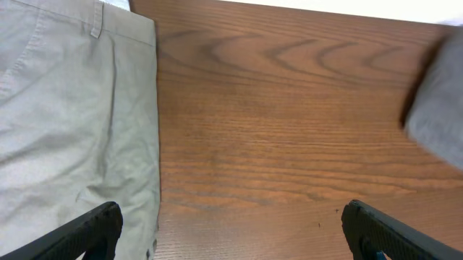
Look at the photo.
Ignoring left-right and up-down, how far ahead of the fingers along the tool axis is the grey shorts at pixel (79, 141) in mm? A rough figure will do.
Close to 174 millimetres.
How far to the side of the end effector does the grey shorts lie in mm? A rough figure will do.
Around 185 millimetres to the left.
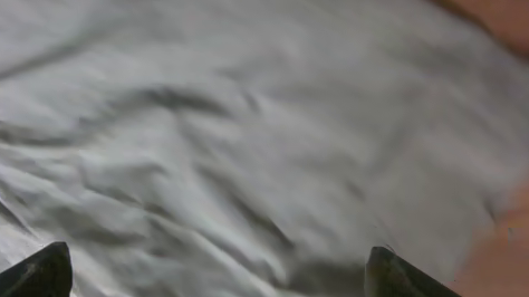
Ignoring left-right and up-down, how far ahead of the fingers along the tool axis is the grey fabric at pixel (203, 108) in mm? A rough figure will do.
Close to 184 millimetres.
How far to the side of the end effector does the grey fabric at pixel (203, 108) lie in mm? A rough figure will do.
Around 12 millimetres to the left.
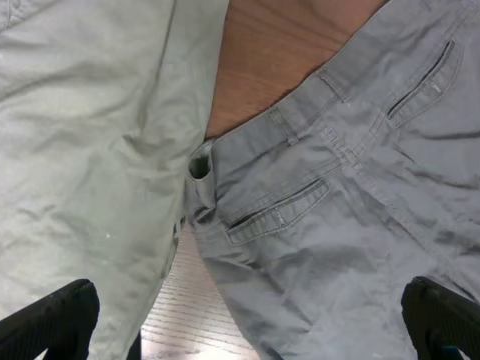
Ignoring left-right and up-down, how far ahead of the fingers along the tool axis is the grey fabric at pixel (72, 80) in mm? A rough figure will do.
Close to 241 millimetres.
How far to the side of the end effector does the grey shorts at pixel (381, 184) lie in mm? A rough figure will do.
Around 158 millimetres to the right.
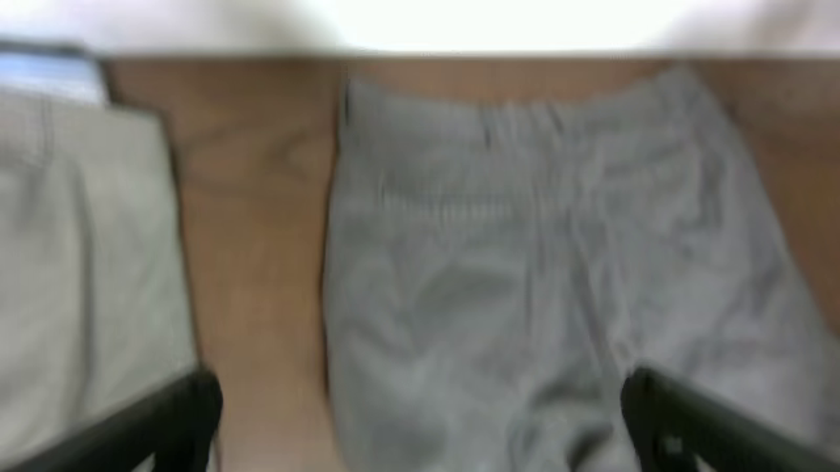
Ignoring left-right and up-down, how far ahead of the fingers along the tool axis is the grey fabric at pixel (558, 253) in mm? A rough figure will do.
Close to 297 millimetres.
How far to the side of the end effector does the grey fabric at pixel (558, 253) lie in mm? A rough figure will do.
Around 131 millimetres to the right.
